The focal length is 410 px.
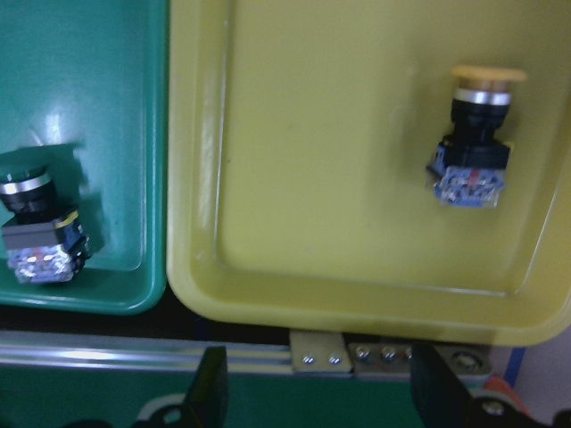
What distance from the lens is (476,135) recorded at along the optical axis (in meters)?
0.23

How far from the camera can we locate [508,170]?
0.857ft

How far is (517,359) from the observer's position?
0.31 m

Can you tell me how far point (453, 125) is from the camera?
25.2 centimetres

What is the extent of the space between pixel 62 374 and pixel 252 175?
15.5 centimetres

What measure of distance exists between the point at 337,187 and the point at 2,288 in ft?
0.73

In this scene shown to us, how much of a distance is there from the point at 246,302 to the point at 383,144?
0.13 metres

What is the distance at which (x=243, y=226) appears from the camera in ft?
0.89

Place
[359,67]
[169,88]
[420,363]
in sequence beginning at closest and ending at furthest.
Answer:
[420,363] < [169,88] < [359,67]

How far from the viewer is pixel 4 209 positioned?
0.27 m

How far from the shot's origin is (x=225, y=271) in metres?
0.27

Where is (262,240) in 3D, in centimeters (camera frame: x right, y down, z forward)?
(-1.6, 1.7, 27.4)

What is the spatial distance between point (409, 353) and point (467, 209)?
0.10 m

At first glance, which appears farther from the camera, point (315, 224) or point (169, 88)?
point (315, 224)

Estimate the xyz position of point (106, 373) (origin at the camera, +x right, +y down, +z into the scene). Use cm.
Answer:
(-10.0, 8.8, 22.8)

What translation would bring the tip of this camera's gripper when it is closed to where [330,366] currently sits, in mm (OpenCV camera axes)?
(13, 29, 74)

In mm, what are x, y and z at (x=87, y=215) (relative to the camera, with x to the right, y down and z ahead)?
(-128, 1, 267)

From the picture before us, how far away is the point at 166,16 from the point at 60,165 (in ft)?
0.38

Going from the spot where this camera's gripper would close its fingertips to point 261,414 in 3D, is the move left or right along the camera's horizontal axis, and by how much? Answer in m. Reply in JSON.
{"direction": "left", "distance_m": 0.026}

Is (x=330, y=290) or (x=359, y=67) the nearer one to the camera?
(x=359, y=67)

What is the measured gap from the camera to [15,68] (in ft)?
0.77

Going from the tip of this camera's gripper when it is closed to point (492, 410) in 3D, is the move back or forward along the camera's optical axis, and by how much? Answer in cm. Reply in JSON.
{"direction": "back", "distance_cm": 5.6}

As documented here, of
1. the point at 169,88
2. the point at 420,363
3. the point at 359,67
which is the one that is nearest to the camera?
the point at 420,363

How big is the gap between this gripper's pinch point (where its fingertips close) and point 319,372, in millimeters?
78

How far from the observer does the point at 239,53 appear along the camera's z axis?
9.22 inches

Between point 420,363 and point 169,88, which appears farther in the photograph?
point 169,88

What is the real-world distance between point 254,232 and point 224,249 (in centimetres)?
2.3
